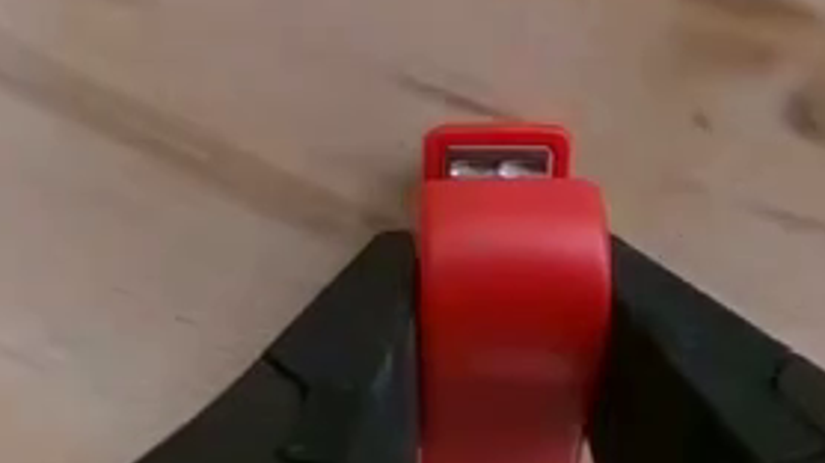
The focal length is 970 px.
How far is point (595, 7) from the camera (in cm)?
10.6
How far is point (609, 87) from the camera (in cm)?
10.8
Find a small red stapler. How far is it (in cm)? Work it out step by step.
Position in the image: (508, 310)
Edge pixels: (416, 305), (609, 305)
Size in pixels = 609 - 416 = 193 px
Physical size ≈ 1.7 cm
Distance = focal length × physical size / size in pixels = 970 × 1.7 / 193 = 8.5 cm
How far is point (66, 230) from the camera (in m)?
0.116
